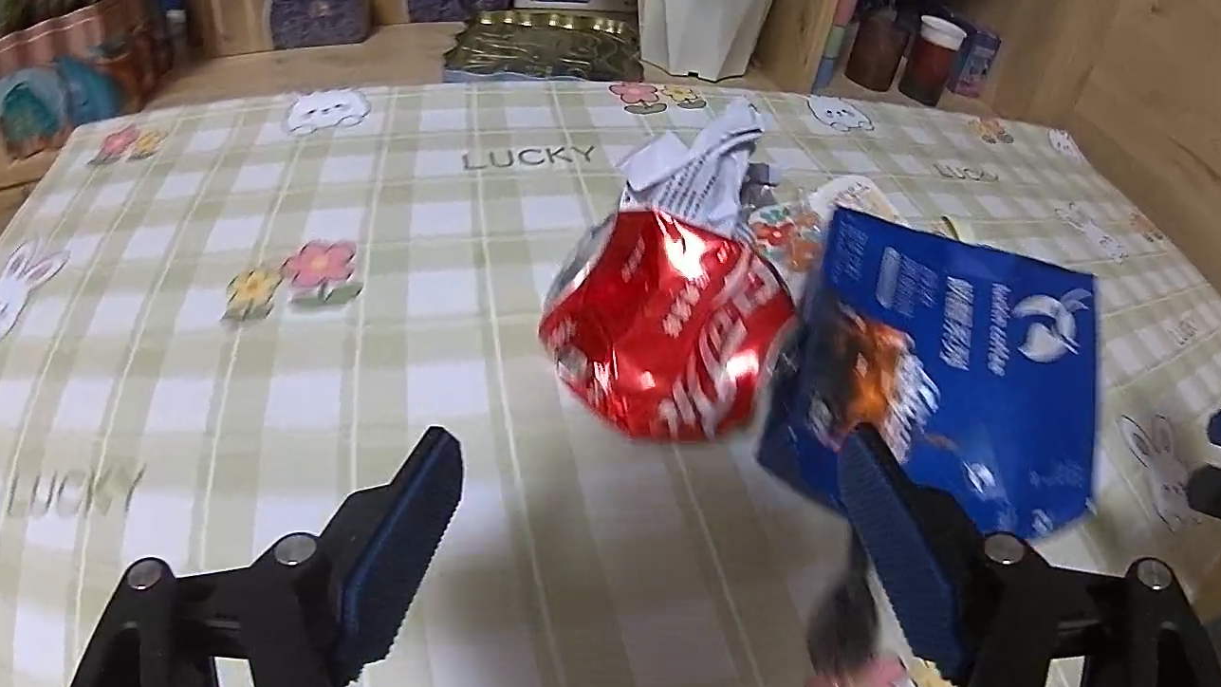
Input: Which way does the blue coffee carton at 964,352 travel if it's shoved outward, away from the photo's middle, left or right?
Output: Right.
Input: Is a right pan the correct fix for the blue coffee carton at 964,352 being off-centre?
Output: Yes.
